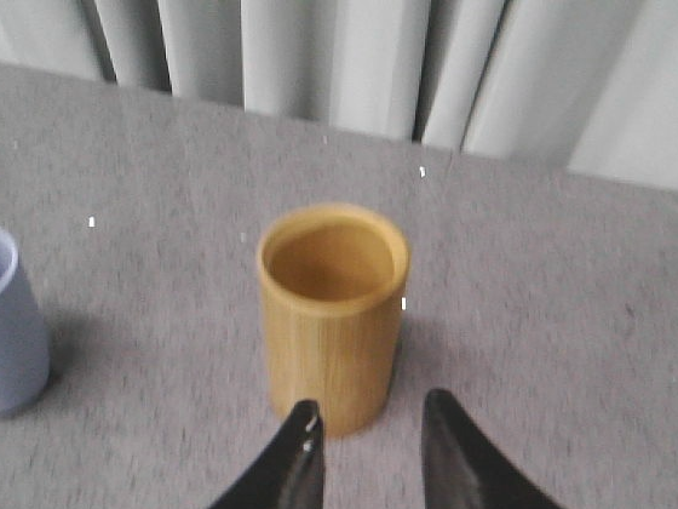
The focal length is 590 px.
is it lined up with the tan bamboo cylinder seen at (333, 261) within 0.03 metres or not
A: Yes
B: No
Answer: B
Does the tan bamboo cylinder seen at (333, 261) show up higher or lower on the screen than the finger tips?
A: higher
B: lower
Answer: A
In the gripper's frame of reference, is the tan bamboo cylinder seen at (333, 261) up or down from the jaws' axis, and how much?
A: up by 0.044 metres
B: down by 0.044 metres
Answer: B
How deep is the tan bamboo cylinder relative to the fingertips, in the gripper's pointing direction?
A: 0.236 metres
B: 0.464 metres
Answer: A
